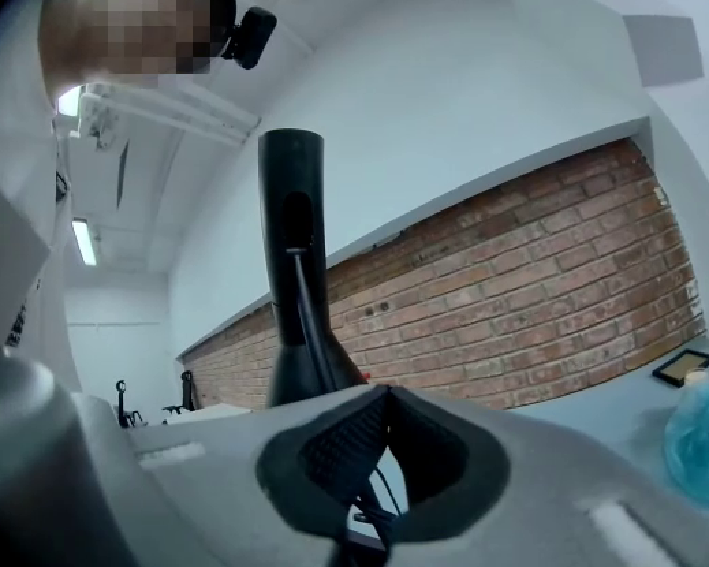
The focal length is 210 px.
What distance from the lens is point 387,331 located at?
0.728 m

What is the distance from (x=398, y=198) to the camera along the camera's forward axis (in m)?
0.581

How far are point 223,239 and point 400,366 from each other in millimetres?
1487

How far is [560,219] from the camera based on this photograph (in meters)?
0.395

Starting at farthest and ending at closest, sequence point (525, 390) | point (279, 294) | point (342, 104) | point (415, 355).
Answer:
point (342, 104), point (415, 355), point (525, 390), point (279, 294)

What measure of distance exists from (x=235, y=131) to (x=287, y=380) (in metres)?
1.915

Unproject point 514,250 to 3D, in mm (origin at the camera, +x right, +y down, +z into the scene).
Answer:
(456, -97, 483)

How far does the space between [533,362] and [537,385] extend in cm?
7.5

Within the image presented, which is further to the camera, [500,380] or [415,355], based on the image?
[415,355]

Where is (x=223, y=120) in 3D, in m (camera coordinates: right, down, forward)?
(-1.019, -1.194, 1.202)

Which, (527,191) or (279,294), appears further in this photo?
(527,191)

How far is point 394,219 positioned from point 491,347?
0.485 meters

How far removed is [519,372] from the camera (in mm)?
455

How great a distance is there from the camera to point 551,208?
0.411 metres

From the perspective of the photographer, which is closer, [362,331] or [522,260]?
[522,260]

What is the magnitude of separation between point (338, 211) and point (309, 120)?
61.5cm

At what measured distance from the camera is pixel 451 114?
478 millimetres

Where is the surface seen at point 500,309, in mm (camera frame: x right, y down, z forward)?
(421, 77, 504)

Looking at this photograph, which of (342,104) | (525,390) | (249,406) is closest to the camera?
(525,390)

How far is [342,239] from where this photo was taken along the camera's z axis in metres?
0.707

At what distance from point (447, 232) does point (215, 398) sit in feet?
8.987

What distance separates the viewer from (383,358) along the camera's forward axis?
2.406ft

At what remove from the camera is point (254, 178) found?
1.180 meters
